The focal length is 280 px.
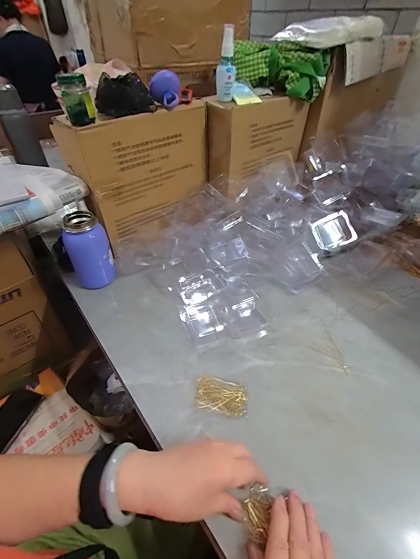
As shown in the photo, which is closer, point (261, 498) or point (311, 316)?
point (261, 498)

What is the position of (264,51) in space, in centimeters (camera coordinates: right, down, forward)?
(12.4, -51.9, 62.6)

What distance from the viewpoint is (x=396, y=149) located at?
27.19 inches

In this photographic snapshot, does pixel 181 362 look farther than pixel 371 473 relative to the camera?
Yes

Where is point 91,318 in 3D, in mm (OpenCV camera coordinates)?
(-219, 71, 508)

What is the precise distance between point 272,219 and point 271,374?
38.1 centimetres

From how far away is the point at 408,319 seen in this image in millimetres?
515

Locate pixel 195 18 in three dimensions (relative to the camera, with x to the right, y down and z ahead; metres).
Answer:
(-0.038, -0.666, 0.703)

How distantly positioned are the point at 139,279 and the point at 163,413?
286 mm

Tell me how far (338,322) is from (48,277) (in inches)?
38.39

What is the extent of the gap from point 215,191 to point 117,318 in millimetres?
367

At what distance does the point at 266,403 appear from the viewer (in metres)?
0.40

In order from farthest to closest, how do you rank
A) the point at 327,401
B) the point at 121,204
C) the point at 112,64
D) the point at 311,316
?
the point at 112,64, the point at 121,204, the point at 311,316, the point at 327,401

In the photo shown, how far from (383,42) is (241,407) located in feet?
2.98

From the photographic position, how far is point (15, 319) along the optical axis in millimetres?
635

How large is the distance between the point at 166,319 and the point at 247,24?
80.5 cm

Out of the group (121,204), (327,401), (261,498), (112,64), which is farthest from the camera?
(112,64)

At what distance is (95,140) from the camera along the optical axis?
0.48 metres

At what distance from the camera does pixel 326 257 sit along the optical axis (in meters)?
0.62

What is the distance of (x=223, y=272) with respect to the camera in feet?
1.89

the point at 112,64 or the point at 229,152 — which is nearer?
the point at 229,152

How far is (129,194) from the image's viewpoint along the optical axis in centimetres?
57.6

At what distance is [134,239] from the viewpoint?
62.4cm
